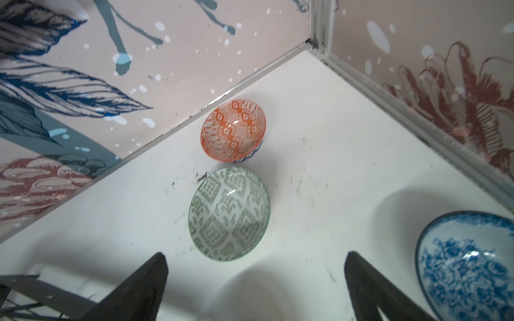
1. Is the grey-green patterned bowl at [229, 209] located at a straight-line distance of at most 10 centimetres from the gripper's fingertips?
no
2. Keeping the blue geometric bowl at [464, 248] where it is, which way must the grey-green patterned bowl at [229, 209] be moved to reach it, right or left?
right
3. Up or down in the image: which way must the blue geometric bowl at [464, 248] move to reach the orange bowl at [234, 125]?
up
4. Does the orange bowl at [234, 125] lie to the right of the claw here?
no
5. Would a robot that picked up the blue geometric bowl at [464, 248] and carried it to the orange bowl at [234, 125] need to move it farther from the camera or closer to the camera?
farther
